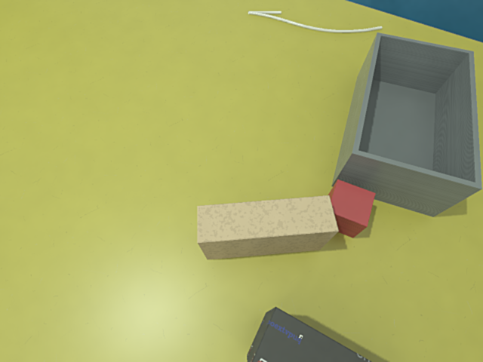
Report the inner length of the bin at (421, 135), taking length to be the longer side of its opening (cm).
23
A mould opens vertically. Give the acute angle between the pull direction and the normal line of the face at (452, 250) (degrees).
0
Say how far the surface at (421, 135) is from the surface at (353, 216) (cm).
22
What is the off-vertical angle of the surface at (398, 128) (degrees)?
90
